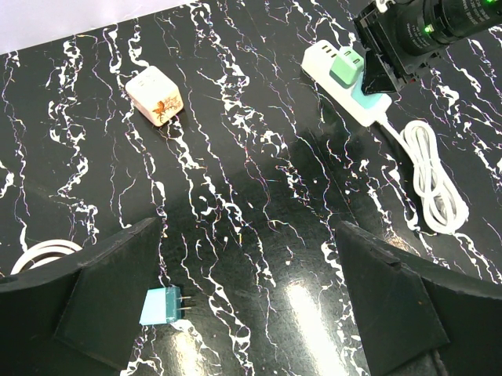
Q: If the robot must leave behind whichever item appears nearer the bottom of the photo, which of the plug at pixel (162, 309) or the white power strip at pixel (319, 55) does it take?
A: the white power strip
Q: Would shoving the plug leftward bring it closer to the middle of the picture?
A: no
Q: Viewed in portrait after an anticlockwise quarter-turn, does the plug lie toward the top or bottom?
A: bottom
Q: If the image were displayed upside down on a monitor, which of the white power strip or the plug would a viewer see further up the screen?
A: the plug
